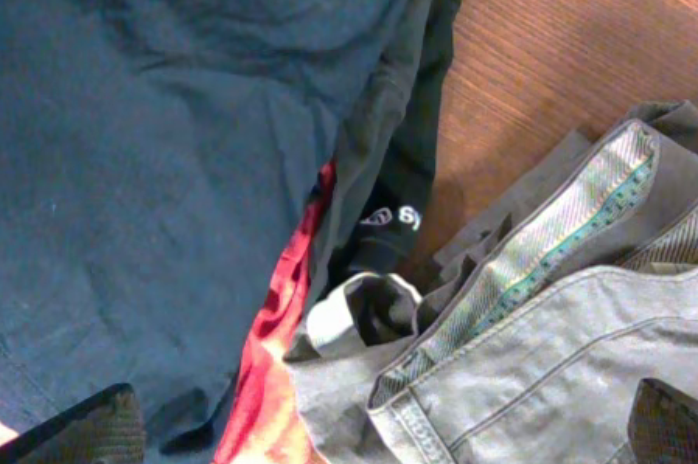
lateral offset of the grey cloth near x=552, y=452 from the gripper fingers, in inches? right 3.4in
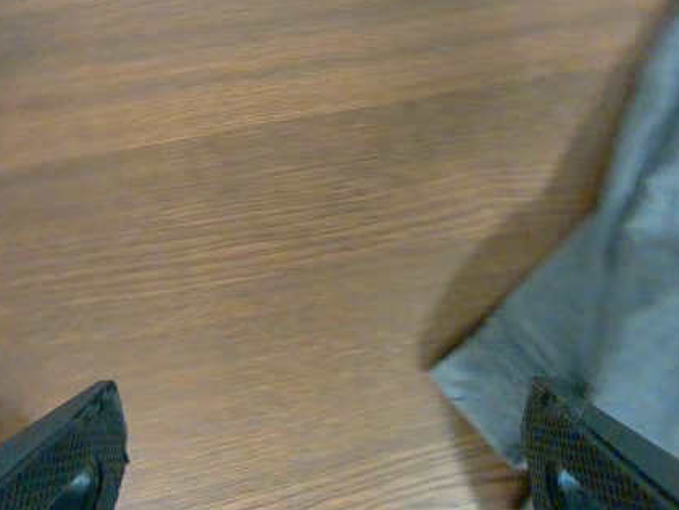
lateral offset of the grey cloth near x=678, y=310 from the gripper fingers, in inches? right 8.0in
